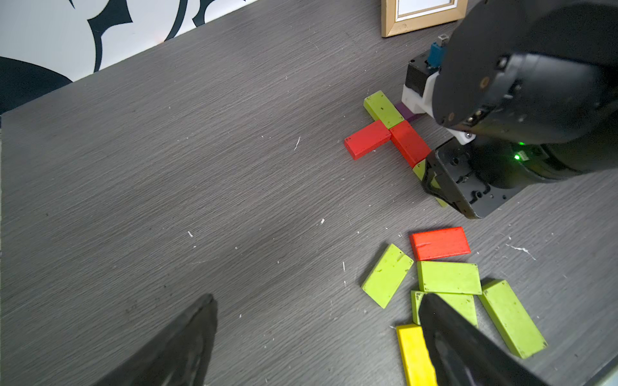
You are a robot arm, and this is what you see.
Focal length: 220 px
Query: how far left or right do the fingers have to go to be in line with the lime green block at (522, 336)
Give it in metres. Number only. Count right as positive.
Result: 0.204
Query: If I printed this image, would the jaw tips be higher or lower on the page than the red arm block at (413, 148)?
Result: lower
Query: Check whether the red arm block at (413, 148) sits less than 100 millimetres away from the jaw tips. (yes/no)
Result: no
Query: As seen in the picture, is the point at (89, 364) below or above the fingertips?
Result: below
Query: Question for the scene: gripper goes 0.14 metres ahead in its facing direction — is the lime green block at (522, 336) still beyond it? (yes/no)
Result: no
